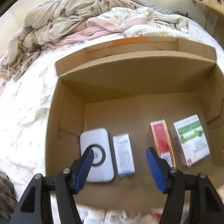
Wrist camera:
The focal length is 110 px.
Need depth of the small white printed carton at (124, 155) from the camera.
172 millimeters
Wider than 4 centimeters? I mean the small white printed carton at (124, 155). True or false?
false
